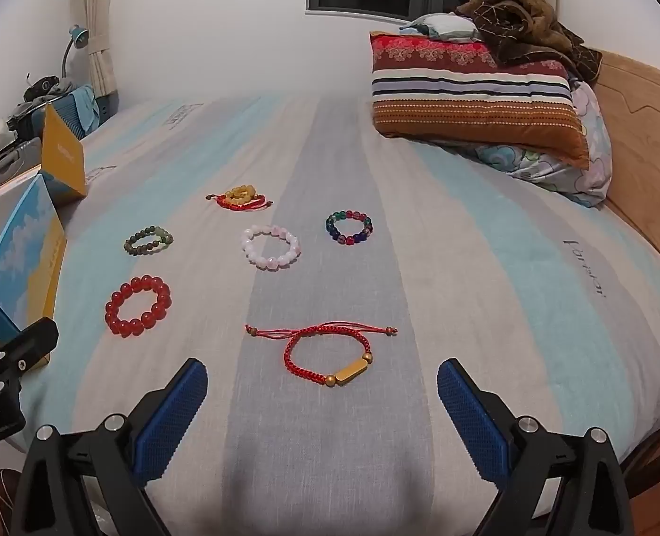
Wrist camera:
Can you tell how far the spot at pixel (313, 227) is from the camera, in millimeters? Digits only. 353
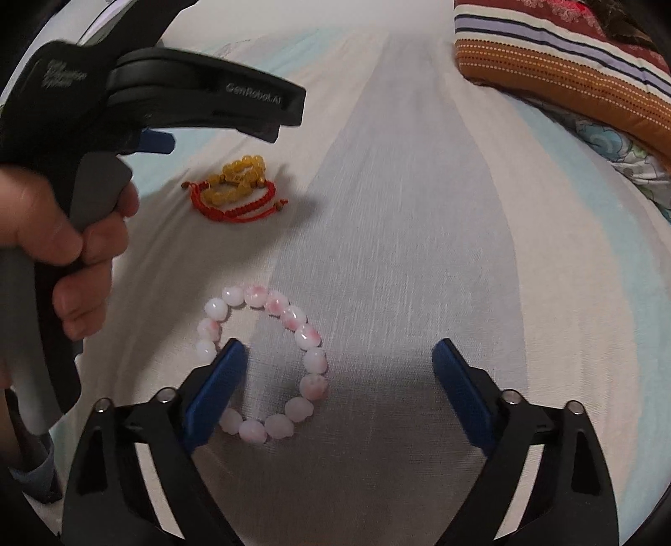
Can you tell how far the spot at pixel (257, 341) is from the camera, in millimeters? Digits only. 119
